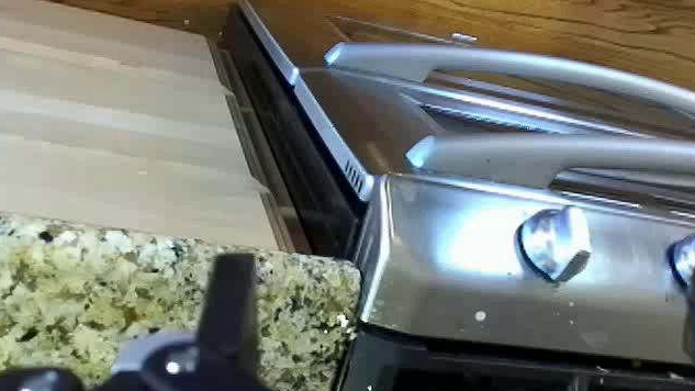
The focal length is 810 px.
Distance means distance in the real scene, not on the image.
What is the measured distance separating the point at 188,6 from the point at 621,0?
80.3cm

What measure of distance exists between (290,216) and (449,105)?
0.278 meters

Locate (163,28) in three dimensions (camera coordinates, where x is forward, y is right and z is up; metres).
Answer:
(1.209, -0.277, 0.251)

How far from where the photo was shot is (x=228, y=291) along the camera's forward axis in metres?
0.139

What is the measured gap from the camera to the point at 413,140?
25.50 inches

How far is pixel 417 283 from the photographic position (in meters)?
0.516

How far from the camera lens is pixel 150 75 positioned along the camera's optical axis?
92.5 cm

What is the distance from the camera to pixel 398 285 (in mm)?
516

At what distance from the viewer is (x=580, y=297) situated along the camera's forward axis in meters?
0.552

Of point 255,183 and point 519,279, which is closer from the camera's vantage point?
point 519,279

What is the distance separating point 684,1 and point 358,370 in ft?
4.286

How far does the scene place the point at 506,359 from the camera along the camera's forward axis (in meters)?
0.554

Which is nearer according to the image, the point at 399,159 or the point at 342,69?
the point at 399,159

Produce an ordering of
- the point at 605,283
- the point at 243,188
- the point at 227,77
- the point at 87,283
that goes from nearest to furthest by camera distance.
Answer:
1. the point at 87,283
2. the point at 605,283
3. the point at 243,188
4. the point at 227,77

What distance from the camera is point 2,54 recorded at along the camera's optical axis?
83.4 centimetres

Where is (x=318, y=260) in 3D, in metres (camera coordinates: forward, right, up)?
(0.530, -0.019, -0.043)

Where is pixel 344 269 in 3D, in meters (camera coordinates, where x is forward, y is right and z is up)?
(0.532, -0.002, -0.049)

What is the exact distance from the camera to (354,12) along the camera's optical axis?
4.599 ft

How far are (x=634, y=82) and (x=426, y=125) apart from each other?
1.221 feet

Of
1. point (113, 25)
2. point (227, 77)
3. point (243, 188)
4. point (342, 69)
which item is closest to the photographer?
point (243, 188)

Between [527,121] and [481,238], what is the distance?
313 mm

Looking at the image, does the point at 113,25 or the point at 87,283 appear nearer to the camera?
the point at 87,283

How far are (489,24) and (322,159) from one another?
0.897m
